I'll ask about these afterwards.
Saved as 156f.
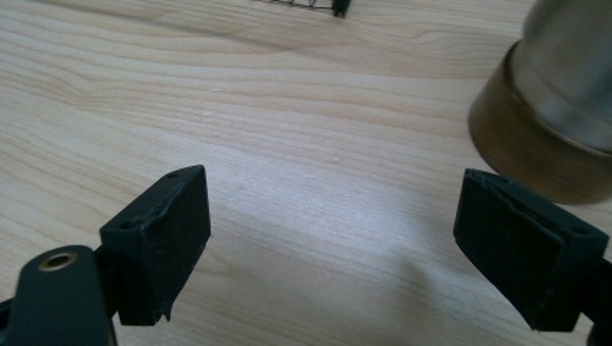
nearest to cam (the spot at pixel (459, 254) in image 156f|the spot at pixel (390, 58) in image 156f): the spot at pixel (459, 254) in image 156f
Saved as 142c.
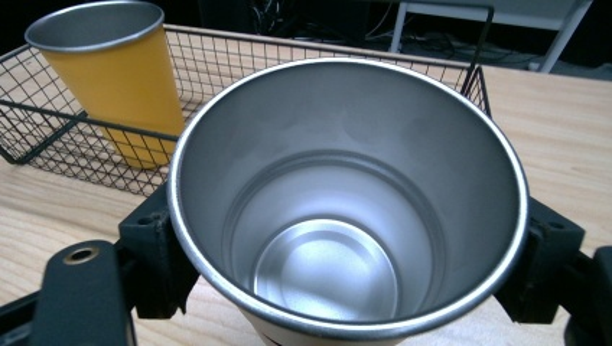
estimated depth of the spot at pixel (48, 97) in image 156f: 156 millimeters
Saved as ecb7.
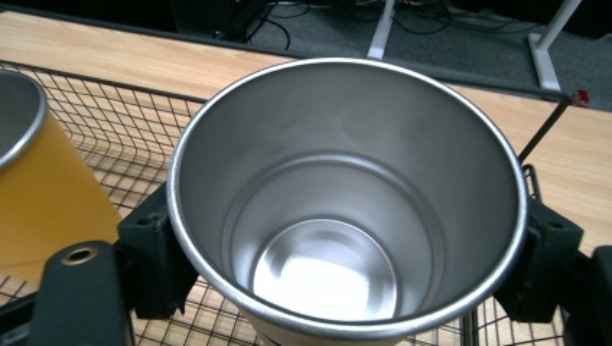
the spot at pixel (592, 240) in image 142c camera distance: 222 millimeters
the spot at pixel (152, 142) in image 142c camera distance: 250 millimeters
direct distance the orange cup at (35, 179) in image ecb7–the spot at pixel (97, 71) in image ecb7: 253 millimeters
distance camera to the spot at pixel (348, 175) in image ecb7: 111 millimeters
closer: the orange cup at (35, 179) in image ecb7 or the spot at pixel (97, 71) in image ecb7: the orange cup at (35, 179) in image ecb7
